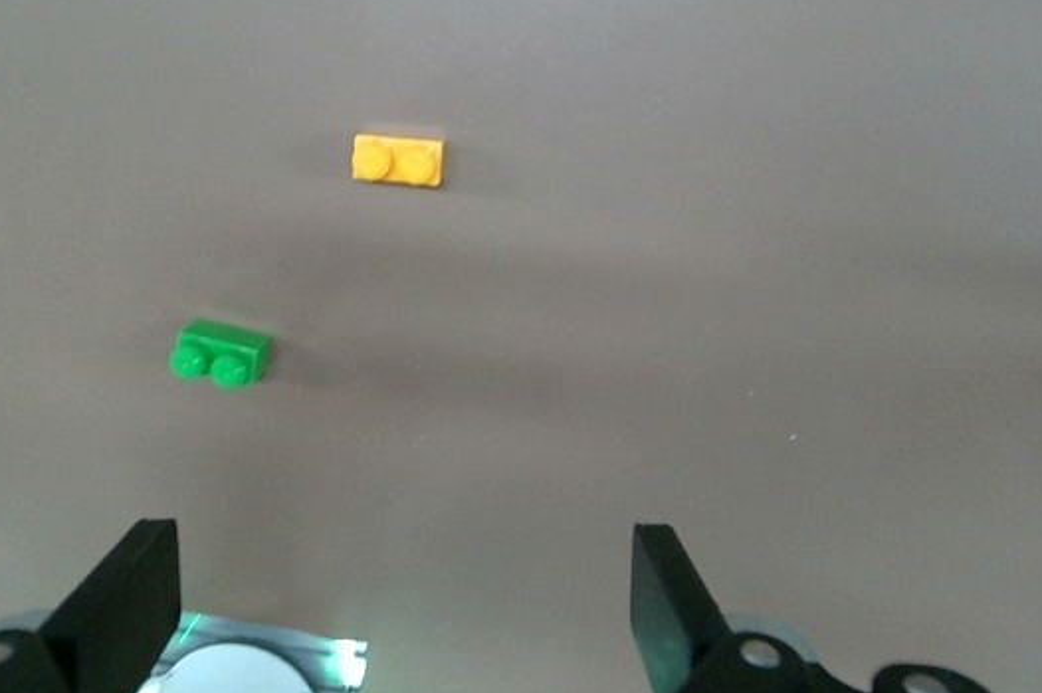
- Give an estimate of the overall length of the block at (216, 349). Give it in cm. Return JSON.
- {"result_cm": 6.8}
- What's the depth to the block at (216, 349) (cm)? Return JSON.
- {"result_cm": 57.9}
